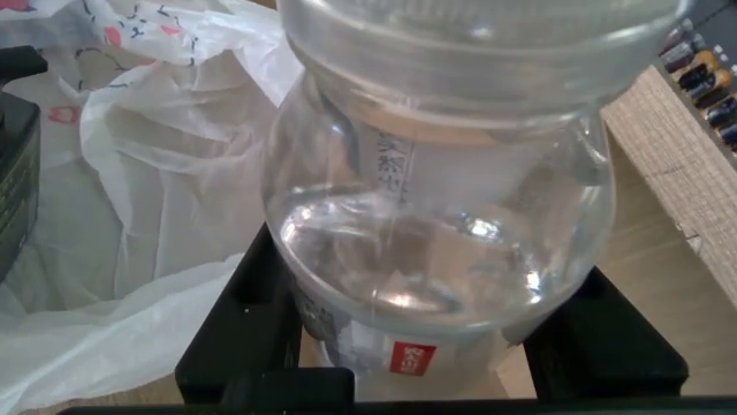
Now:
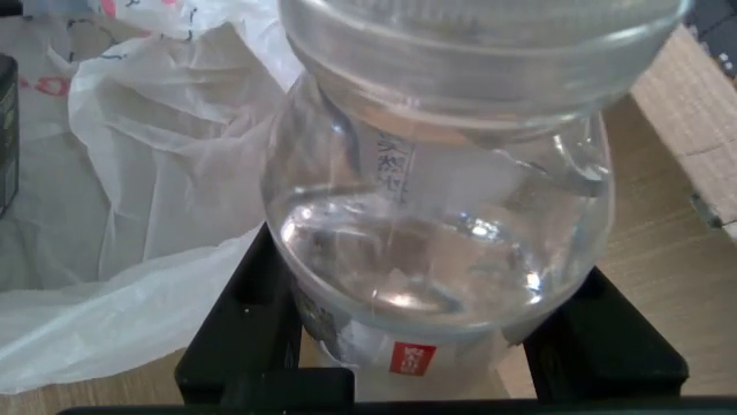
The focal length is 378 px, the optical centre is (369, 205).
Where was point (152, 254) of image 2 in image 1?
[163, 271]
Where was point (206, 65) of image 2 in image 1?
[208, 86]
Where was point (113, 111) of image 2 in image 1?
[121, 136]
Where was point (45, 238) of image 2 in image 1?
[64, 260]
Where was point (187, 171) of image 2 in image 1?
[192, 190]
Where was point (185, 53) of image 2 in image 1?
[187, 76]
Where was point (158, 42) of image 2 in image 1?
[161, 68]
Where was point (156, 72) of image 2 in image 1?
[160, 95]
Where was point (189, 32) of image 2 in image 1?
[191, 59]
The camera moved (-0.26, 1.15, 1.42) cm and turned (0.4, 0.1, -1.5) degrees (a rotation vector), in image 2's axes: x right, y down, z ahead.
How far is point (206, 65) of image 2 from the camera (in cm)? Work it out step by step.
Match in image 1: (208, 86)
Lens distortion: small
Corrected for the turn = (208, 86) rotated by (-0.4, -0.1, 1.5) degrees = (211, 85)
Shift in y = 85 - 65 = 20 px
Pixels from centre = 85 - 205 = -120 px
Depth = (focal length * move down - pixels from centre * move ahead) / shift = (378 * 1.15 - (-120) * 1.42) / 20 = (434.7 - (-170.4)) / 20 = 605.1 / 20 = 30.3 cm
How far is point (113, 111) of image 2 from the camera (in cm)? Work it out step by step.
Match in image 1: (121, 136)
Lens distortion: small
Corrected for the turn = (121, 136) rotated by (-0.4, -0.1, 1.5) degrees = (122, 132)
Shift in y = 132 - 111 = 21 px
Pixels from centre = 132 - 205 = -73 px
Depth = (focal length * move down - pixels from centre * move ahead) / shift = (378 * 1.15 - (-73) * 1.42) / 21 = (434.7 - (-103.66)) / 21 = 538.36 / 21 = 25.6 cm
